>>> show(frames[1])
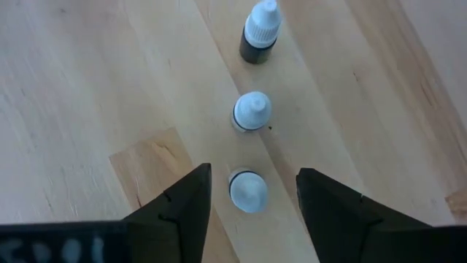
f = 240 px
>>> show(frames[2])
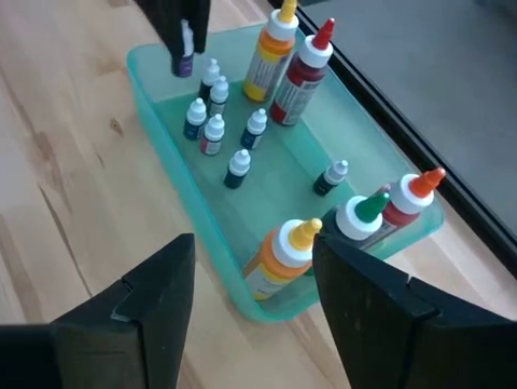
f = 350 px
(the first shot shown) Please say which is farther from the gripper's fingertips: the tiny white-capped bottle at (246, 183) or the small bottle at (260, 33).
small bottle
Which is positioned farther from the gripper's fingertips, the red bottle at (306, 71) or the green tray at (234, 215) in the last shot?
red bottle
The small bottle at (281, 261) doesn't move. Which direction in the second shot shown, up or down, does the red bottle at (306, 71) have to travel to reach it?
down
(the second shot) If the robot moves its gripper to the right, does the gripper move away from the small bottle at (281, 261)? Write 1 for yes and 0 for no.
0
